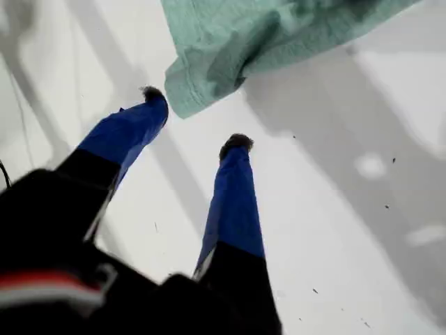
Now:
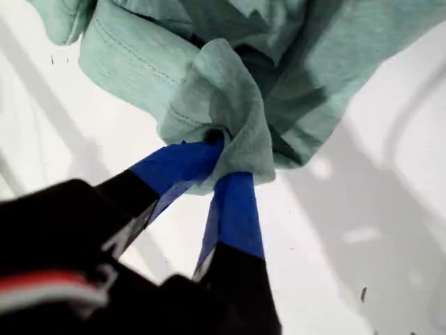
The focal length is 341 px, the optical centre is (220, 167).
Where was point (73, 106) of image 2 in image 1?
[119, 23]
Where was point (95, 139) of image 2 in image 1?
[143, 68]
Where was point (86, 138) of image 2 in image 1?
[131, 66]
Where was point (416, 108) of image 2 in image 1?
out of view
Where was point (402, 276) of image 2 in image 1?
out of view
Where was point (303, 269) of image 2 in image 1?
[401, 247]
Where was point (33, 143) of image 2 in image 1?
[68, 71]
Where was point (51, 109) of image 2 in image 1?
[93, 28]
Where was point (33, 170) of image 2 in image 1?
[67, 105]
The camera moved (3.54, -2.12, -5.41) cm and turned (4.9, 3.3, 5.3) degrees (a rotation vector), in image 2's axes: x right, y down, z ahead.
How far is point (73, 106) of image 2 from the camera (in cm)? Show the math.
Same point in image 1: (119, 23)
Lens distortion: small
With the camera's turn undone = (119, 23) rotated by (-4.9, -3.3, -5.3) degrees = (89, 64)
Shift in y = 64 - 106 = -42 px
Pixels from centre = 64 - 167 = -103 px
Depth = (focal length × move down - pixels from centre × move ahead) / shift = (341 × (-2.12) - (-103) × (-5.41)) / (-42) = (-722.92 - 557.23) / (-42) = -1280.15 / (-42) = 30.5 cm
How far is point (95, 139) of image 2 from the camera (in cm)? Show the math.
Same point in image 1: (143, 68)
Lens distortion: small
With the camera's turn undone = (143, 68) rotated by (-4.9, -3.3, -5.3) degrees = (116, 106)
Shift in y = 106 - 139 = -33 px
Pixels from centre = 106 - 167 = -61 px
Depth = (focal length × move down - pixels from centre × move ahead) / shift = (341 × (-2.12) - (-61) × (-5.41)) / (-33) = (-722.92 - 330.01) / (-33) = -1052.93 / (-33) = 31.9 cm
